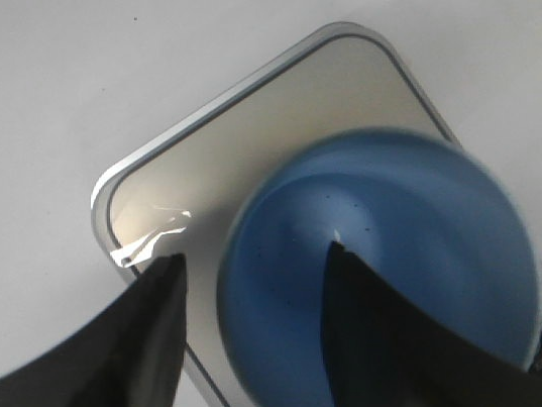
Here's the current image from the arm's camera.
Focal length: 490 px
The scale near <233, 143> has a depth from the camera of 19.6 cm.
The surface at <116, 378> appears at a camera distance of 7.4 cm.
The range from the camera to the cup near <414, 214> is 15.6 cm.
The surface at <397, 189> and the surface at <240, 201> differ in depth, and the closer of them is the surface at <397, 189>.
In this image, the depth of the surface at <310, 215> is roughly 18.7 cm.
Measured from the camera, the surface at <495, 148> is 23.4 cm away.
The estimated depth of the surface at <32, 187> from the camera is 22.0 cm.
